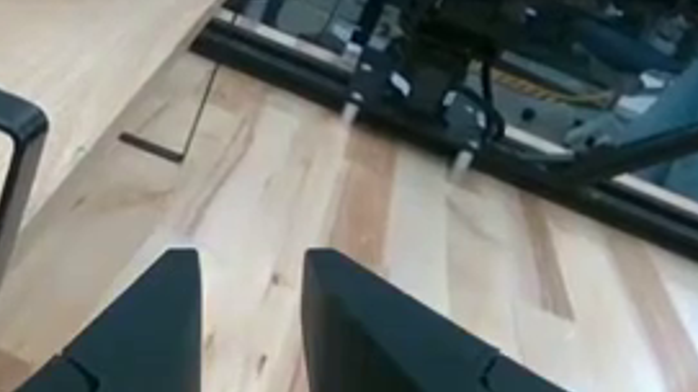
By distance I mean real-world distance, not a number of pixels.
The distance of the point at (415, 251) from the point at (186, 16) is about 0.304 meters.
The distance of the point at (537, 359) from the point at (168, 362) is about 0.473 meters.
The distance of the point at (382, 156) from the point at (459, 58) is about 0.111 meters.
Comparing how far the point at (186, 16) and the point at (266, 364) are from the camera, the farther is the point at (266, 364).
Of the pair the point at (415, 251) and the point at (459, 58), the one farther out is the point at (459, 58).
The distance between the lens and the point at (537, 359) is 0.522 meters.
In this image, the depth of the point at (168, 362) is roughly 0.073 meters.
